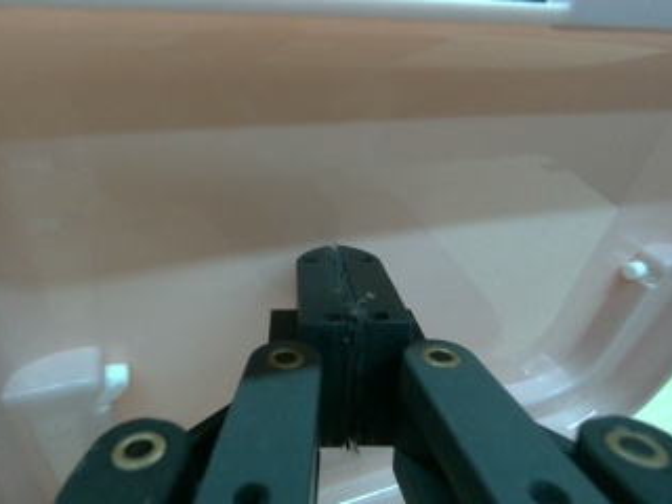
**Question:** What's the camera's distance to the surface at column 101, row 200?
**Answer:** 4.0 inches from the camera.

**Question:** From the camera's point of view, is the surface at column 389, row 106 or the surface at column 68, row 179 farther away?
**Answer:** the surface at column 389, row 106

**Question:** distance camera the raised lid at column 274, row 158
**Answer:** That's 4.5 inches.

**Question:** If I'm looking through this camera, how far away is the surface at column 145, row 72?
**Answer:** I'd estimate 3.5 inches.

